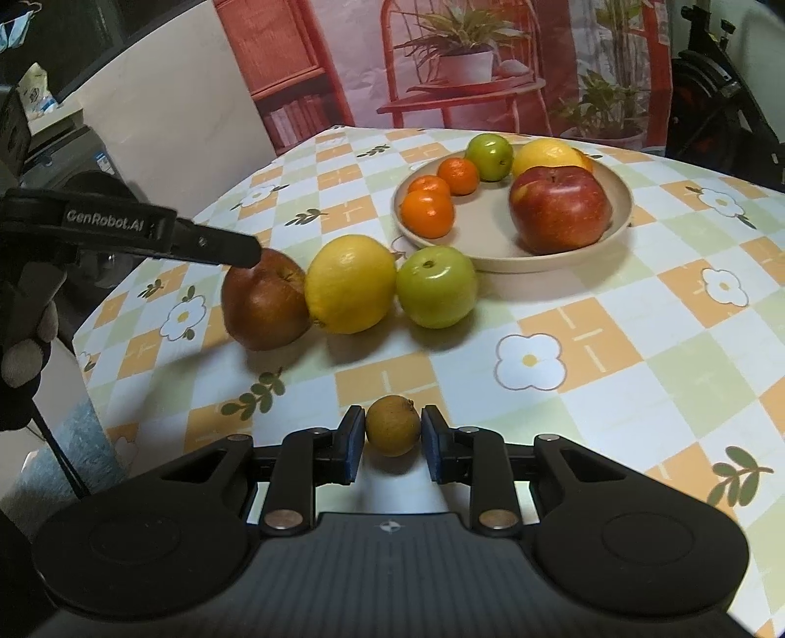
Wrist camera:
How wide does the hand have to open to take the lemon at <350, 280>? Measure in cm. ~5.2 cm.
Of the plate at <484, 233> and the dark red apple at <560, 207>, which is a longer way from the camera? The plate.
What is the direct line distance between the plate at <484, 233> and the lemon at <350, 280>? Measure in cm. ~12.5 cm.
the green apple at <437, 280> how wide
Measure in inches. ~1.8 in.
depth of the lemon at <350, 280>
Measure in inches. ~7.9 in.
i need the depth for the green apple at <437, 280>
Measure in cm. ~19.3 cm.
